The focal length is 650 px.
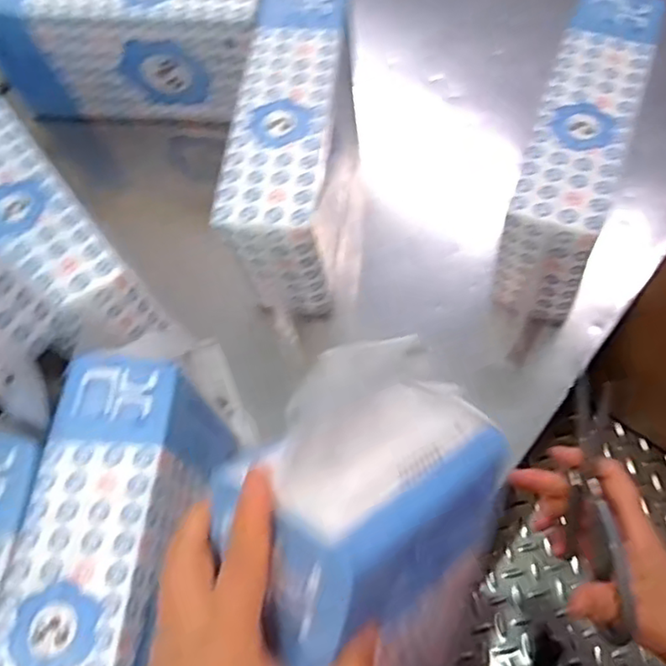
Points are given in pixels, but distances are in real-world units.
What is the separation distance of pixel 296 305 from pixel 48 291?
231 millimetres

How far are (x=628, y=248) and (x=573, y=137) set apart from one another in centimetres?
27.7

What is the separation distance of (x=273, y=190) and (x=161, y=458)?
251mm

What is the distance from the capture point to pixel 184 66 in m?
0.765

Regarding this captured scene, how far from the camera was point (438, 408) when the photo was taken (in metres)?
0.380

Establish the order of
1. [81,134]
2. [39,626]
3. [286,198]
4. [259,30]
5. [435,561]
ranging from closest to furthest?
[435,561], [39,626], [286,198], [259,30], [81,134]

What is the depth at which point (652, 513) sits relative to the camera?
886mm

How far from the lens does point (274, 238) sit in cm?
58.6

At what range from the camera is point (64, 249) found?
1.933 feet

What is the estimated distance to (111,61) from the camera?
0.769 meters

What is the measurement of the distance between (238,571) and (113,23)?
64.5 centimetres

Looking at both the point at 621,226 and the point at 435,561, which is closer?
the point at 435,561

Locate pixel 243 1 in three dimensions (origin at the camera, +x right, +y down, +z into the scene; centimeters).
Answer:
(-9.2, -35.3, 70.8)

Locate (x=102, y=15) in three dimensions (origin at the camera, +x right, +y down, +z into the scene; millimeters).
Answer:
(-237, -332, 713)

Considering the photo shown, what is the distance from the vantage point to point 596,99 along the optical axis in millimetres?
602

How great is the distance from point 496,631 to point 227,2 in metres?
0.816

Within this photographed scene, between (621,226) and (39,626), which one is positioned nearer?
(39,626)

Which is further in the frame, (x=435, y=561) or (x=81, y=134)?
(x=81, y=134)

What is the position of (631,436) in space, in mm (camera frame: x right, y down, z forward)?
(446, 154, 925)

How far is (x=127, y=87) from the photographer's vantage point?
80.6 cm

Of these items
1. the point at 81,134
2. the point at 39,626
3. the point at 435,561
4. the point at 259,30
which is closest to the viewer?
the point at 435,561

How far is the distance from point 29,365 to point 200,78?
1.360 feet

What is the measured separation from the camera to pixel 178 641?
0.943 feet
